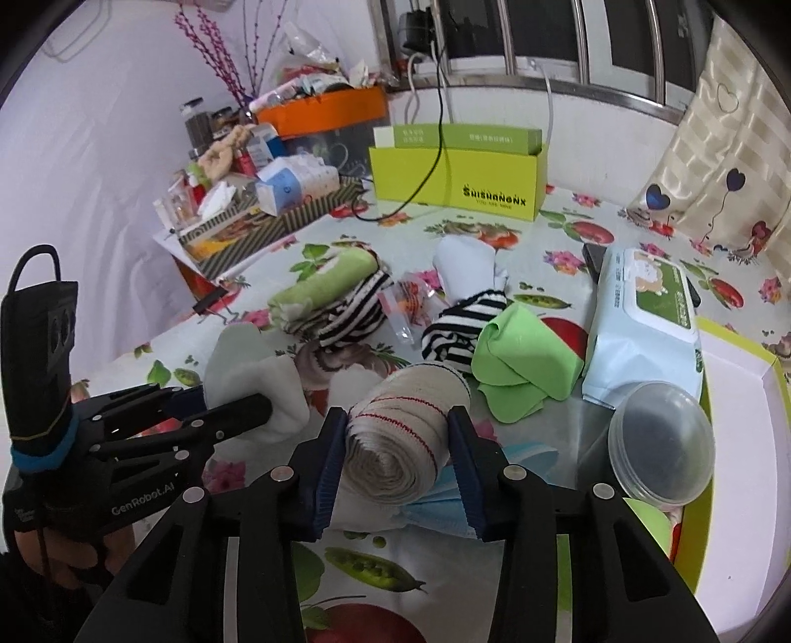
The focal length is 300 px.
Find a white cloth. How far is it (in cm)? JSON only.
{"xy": [464, 267], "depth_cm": 23.4}
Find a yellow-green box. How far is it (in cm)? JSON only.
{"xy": [455, 178], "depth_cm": 39.5}
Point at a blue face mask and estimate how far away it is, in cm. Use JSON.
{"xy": [435, 509], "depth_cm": 12.5}
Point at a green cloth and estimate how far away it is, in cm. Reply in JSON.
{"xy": [523, 366], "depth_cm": 19.8}
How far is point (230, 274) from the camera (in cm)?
38.6
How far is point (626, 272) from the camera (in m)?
0.17
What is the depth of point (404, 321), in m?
0.22
